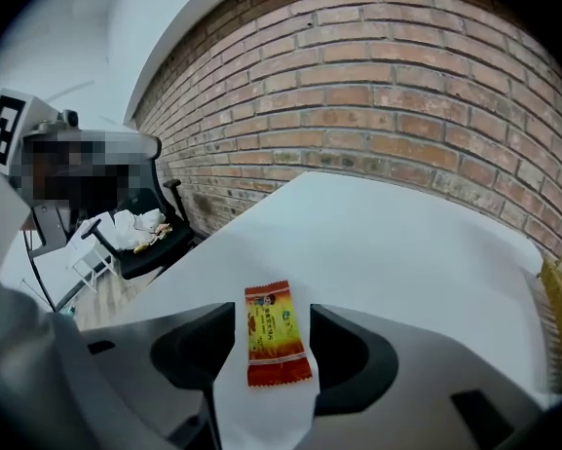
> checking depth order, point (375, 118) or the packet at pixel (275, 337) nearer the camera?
The packet at pixel (275, 337)
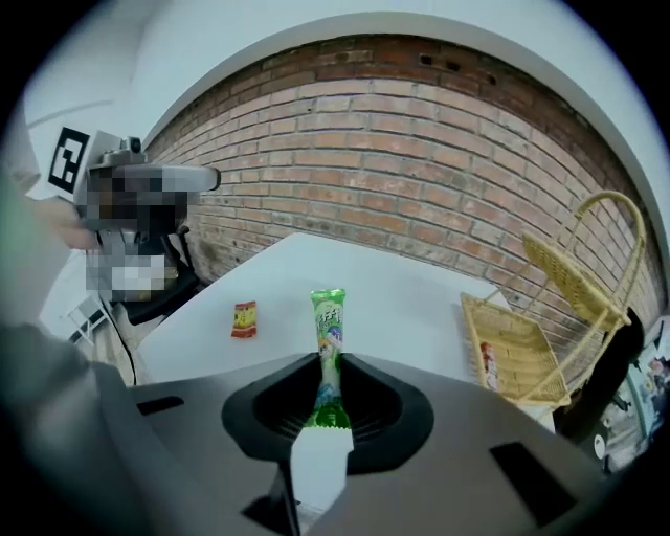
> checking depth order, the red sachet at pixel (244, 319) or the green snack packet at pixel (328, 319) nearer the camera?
The green snack packet
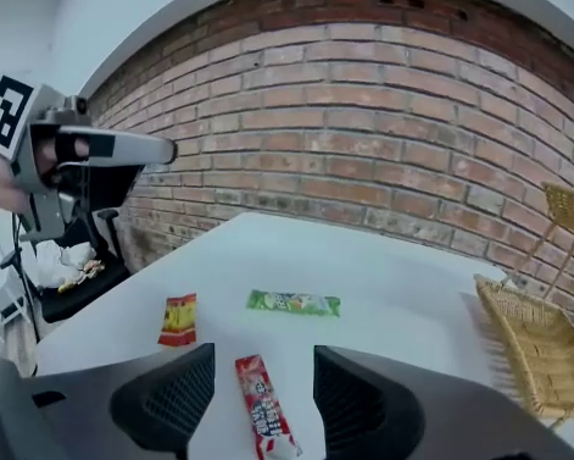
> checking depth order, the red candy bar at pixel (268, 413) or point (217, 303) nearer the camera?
The red candy bar at pixel (268, 413)
